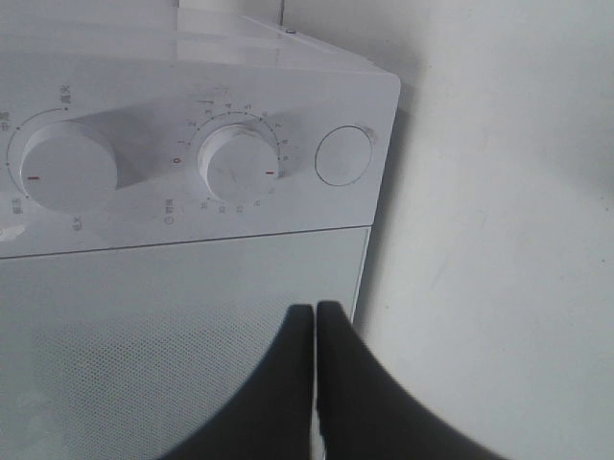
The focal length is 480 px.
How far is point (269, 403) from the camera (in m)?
0.071
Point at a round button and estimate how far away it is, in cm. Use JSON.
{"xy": [343, 153], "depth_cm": 26.2}
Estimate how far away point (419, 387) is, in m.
0.268
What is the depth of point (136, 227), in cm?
23.9
